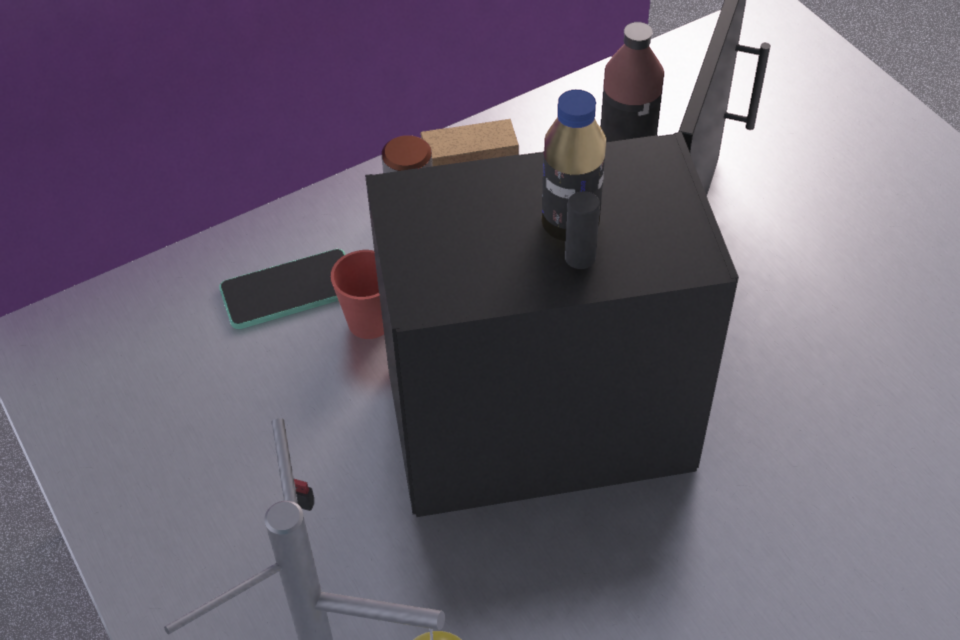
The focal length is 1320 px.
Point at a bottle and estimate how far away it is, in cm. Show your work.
Position in the image: (571, 158)
Endpoints: (543, 164), (603, 165)
Apparent span = sqrt((603 - 543)**2 + (165 - 164)**2) = 60 px
Actual span ~ 4.7 cm
Distance from the camera = focal length * actual span / apparent span = 1320 * 4.7 / 60 = 103.4 cm
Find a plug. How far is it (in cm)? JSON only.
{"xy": [304, 495], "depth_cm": 105.8}
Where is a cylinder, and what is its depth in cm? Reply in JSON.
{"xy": [582, 229], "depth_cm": 103.0}
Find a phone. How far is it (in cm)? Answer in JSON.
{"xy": [280, 290], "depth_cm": 142.3}
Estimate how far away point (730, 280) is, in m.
1.058
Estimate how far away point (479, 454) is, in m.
1.188
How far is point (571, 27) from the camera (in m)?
2.013
